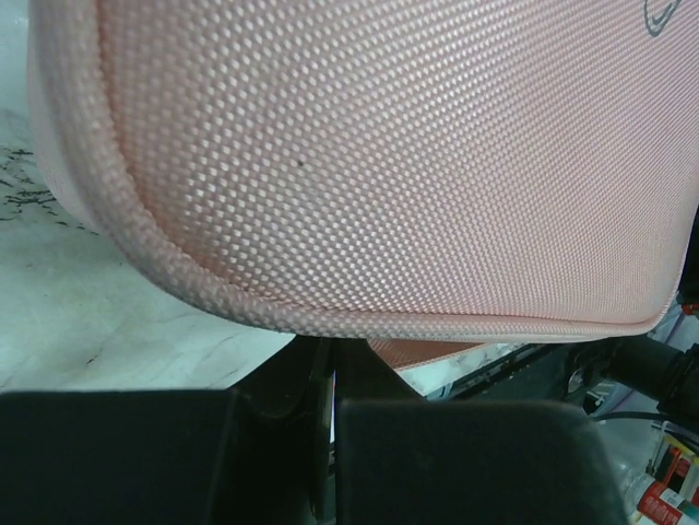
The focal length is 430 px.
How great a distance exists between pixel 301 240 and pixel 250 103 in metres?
0.025

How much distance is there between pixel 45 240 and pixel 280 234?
12.8 cm

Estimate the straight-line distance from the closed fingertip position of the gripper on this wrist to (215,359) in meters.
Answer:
0.093

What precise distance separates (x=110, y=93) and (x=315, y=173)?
0.034 meters

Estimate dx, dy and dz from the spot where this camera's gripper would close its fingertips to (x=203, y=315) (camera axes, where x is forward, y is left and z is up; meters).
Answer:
(0.053, 0.064, -0.004)

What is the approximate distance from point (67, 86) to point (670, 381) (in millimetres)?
556

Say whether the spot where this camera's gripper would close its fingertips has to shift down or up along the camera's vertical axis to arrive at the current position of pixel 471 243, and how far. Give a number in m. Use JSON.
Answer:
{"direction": "up", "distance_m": 0.024}

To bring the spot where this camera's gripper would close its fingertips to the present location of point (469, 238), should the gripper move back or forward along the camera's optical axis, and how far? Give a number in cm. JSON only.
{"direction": "back", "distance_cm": 5.3}

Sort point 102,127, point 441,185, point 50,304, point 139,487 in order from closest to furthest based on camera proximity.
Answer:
point 139,487
point 102,127
point 441,185
point 50,304

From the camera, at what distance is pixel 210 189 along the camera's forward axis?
71mm

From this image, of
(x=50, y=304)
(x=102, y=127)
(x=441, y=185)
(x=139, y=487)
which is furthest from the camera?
(x=50, y=304)

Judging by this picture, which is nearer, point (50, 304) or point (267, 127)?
point (267, 127)

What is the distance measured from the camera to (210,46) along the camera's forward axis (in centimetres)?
6.6

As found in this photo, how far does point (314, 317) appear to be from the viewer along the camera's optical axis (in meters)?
0.083

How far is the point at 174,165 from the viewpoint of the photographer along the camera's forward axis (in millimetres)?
69

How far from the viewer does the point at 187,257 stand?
7.3 centimetres

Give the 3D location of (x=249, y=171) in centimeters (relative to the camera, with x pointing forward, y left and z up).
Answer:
(7.3, 1.7, 1.6)

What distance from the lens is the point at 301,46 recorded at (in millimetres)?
72

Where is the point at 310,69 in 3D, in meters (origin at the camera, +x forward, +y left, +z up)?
(0.073, 0.007, 0.034)

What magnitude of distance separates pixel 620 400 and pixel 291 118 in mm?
683

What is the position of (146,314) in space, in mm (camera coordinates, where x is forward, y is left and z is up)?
(186, 90, -20)

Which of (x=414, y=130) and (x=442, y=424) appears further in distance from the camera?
(x=414, y=130)

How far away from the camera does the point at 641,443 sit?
747mm

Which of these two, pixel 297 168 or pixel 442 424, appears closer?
pixel 442 424

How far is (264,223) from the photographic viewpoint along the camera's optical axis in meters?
0.075

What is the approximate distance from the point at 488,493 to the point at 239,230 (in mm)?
58

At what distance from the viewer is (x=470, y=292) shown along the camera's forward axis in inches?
3.94
